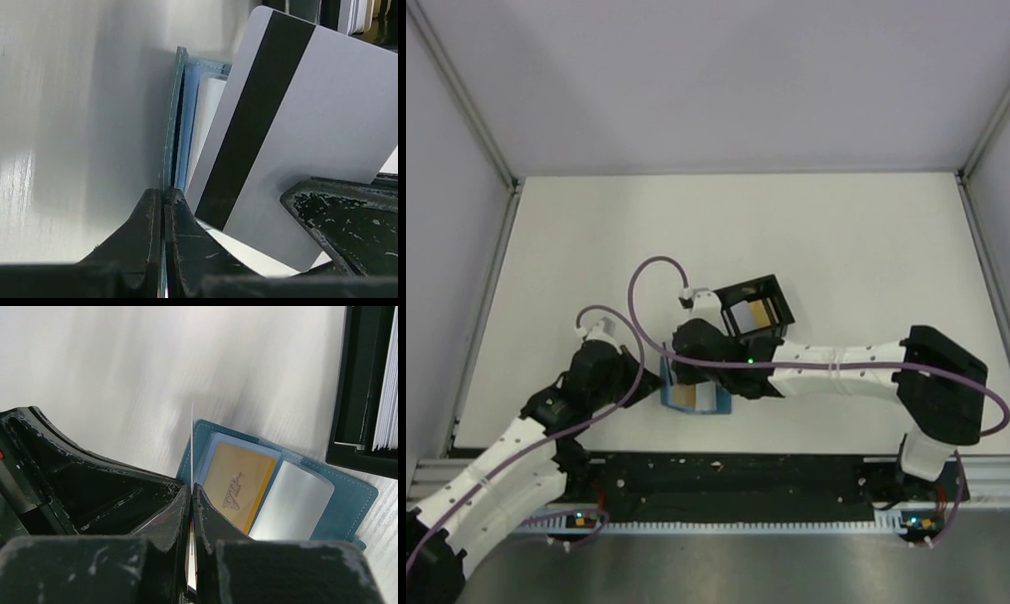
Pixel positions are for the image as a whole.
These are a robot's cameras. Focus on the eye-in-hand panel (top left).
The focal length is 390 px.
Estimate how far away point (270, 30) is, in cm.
11.5
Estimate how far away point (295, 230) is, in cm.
14.3
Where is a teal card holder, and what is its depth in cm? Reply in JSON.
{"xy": [179, 123], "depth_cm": 14.0}
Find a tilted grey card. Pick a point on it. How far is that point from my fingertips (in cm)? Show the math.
Where the fingertips would meet: at (164, 198), depth ≈ 14.9 cm
Tilted grey card: at (326, 118), depth ≈ 12.1 cm
Ahead = object depth - fingertip depth = 12.1 - 14.9 = -2.8 cm
Right of the fingertips ≈ 5.1 cm
Down from the fingertips ≈ -2.9 cm
Straight-line distance = √(ahead² + right² + down²) = √((-2.8)² + 5.1² + (-2.9)²) = 6.5 cm
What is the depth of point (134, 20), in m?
0.18
